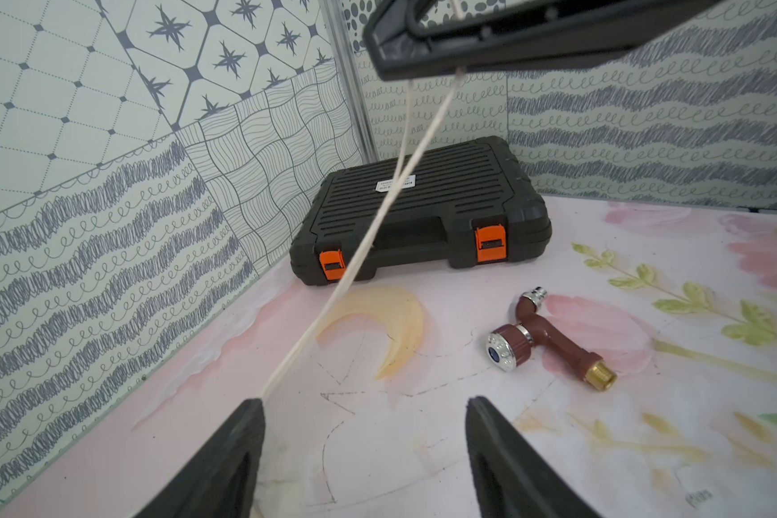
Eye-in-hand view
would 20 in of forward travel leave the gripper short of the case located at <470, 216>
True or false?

False

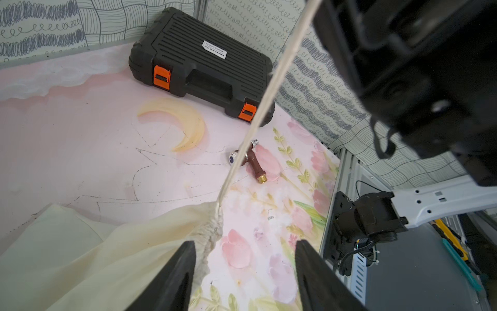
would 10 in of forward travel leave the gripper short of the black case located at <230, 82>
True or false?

True

